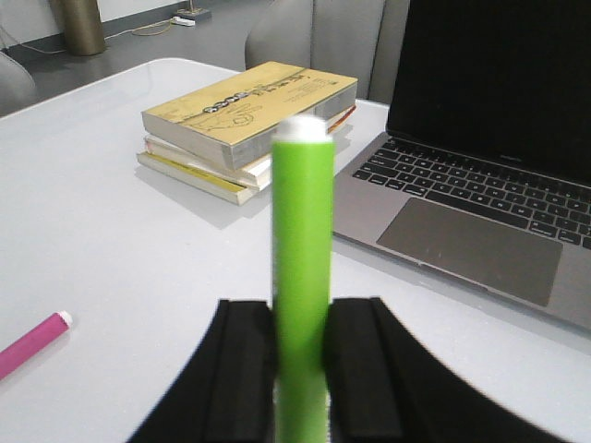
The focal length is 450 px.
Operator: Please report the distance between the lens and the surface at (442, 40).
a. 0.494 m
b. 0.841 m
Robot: a
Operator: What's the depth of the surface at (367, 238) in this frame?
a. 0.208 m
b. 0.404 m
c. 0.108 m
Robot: b
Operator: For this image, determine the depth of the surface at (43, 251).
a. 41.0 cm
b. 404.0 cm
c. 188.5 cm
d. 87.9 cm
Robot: a
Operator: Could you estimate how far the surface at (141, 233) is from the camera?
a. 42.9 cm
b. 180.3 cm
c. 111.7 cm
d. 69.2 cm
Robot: a
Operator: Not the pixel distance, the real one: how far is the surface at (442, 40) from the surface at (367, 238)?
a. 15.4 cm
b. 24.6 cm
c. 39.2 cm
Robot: b
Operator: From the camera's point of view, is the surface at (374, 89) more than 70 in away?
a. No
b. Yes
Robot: a
